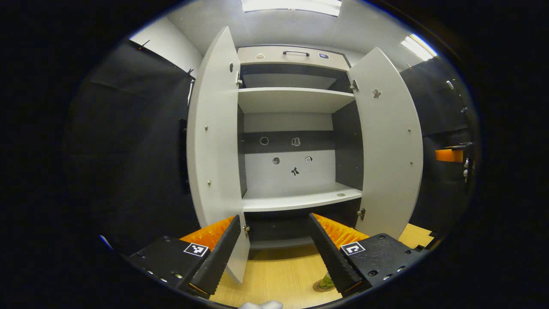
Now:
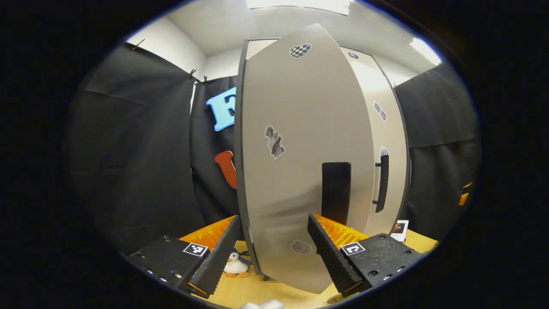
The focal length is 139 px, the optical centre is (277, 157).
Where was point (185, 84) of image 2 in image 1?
[183, 82]
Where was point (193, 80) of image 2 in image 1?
[190, 78]
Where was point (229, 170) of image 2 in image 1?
hidden
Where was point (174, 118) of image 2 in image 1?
[173, 112]
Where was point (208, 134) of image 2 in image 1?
hidden
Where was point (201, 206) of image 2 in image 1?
hidden
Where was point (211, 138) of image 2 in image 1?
hidden
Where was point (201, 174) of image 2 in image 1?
hidden
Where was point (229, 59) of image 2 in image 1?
hidden
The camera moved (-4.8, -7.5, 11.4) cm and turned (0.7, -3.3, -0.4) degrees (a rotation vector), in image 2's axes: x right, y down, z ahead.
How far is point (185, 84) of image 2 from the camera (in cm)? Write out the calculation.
In image 1: (183, 82)
Lens distortion: too large to triangulate
Depth by eye ≈ 67.3 cm
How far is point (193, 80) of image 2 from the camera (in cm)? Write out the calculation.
In image 1: (190, 78)
Lens distortion: too large to triangulate
Depth by eye ≈ 74.8 cm
